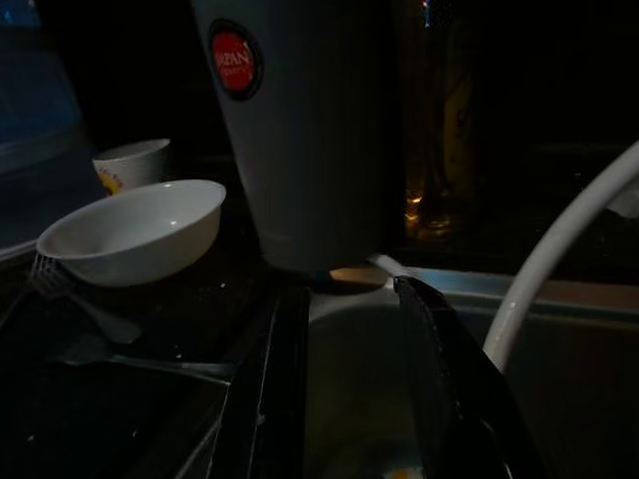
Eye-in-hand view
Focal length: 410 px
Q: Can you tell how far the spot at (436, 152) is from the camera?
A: around 30.2 cm
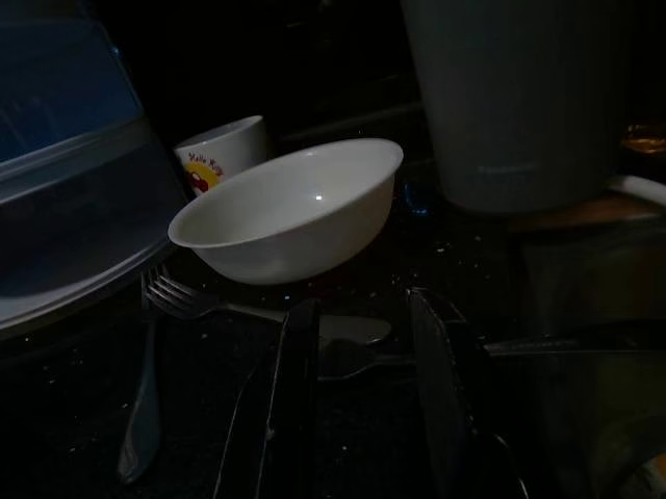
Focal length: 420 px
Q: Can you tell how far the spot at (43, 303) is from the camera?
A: around 31.7 cm
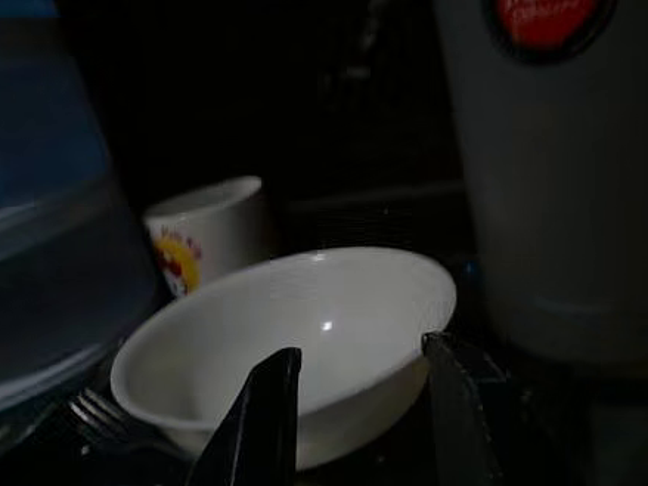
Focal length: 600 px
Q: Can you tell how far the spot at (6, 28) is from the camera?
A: around 34.3 cm
